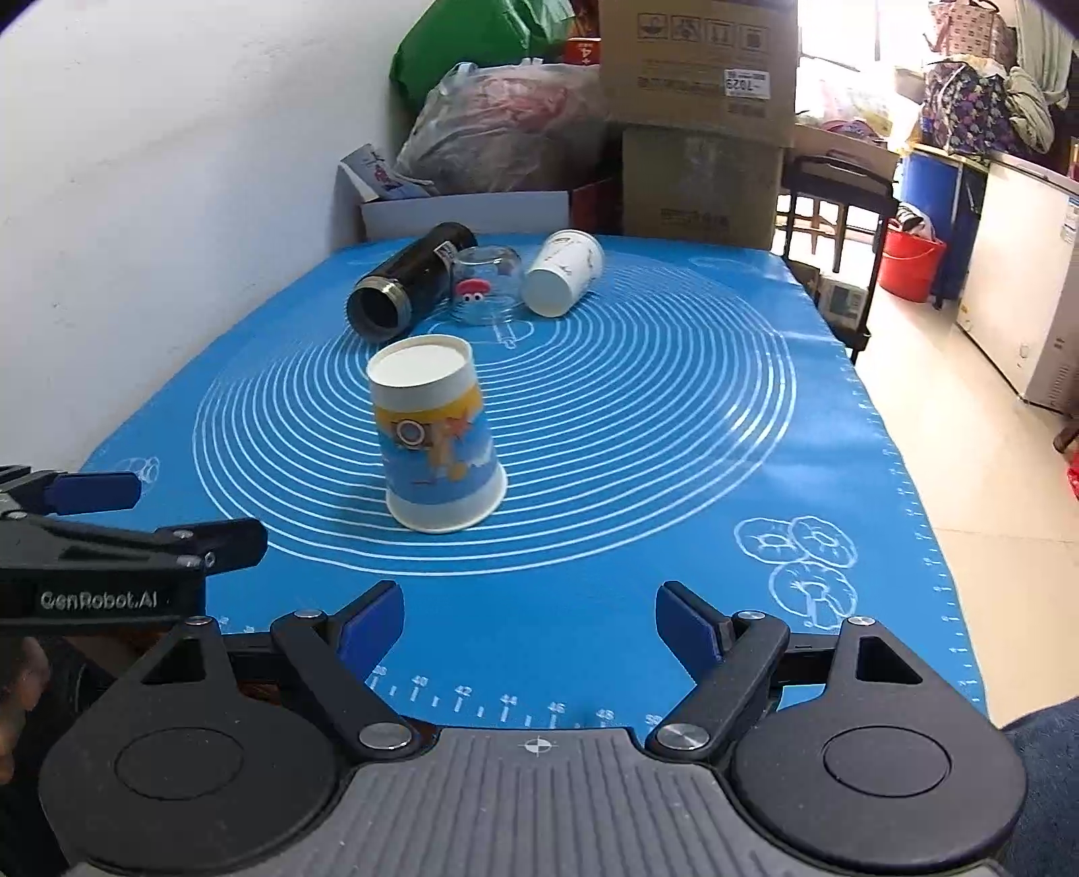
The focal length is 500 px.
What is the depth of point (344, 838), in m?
0.04
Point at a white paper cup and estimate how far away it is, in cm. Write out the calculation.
Position in the image: (444, 470)
Endpoints: (421, 336), (453, 530)
Apparent span = √((453 - 421)² + (530 - 336)²) = 197 px
True span ≈ 10.1 cm
Depth = focal length × true span / apparent span = 500 × 10.1 / 197 = 25.6 cm
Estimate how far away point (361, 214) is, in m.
0.76
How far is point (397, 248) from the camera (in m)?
0.68
